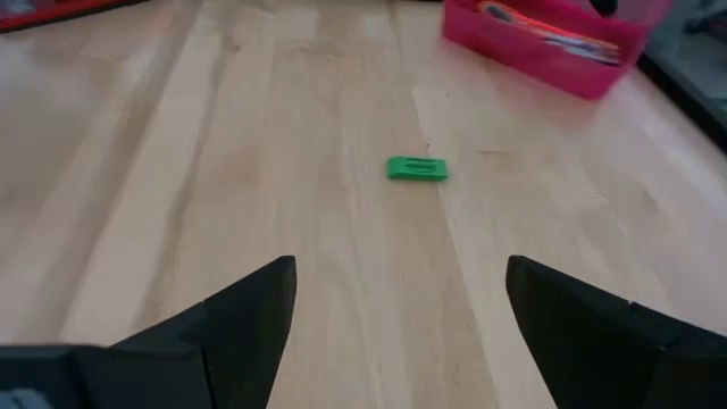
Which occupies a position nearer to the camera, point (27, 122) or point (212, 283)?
point (212, 283)

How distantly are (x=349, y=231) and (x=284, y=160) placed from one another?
84 mm

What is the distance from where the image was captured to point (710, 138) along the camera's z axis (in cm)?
37.0

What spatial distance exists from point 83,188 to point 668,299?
41.5 centimetres

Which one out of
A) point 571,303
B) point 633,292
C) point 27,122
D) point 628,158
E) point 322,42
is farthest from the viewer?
point 322,42

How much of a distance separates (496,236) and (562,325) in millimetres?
195

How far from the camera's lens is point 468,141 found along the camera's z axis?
13.08 inches

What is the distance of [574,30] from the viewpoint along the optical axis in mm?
470

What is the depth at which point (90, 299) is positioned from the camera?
0.211 meters

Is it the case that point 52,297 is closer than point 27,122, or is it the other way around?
point 52,297

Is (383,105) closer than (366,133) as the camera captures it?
No

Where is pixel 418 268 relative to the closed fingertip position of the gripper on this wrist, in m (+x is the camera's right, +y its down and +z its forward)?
(0.025, 0.023, 0.136)

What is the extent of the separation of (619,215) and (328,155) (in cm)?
24.0

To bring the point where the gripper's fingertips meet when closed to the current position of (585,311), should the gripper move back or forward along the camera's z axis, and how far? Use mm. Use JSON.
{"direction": "back", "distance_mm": 36}

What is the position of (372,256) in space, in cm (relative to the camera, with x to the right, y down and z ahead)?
(0.5, 3.3, 24.7)

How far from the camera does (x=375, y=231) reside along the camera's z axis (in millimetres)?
260

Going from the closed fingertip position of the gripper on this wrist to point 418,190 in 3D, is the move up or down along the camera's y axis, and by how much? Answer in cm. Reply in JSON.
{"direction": "up", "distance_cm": 3.1}

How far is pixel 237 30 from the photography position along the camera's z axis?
0.417 meters

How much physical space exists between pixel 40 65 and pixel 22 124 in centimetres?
8.8

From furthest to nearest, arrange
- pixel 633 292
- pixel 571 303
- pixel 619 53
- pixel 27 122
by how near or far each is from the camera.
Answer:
pixel 619 53, pixel 27 122, pixel 633 292, pixel 571 303

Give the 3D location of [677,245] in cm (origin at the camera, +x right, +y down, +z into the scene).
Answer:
(23.9, 3.0, 27.9)

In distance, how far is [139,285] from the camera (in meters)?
0.218

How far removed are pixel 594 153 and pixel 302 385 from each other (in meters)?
0.320

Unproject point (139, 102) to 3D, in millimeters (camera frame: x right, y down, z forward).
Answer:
(-199, -91, 322)

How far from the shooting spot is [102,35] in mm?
383

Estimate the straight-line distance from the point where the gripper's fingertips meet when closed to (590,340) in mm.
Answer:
51

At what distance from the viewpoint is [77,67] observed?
346mm
